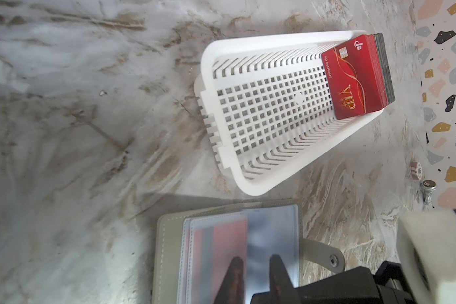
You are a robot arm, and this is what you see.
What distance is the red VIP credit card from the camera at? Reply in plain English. Somewhere near 0.272m.
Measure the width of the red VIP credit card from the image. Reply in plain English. I'd estimate 0.078m.
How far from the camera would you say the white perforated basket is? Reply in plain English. 0.221m, roughly.
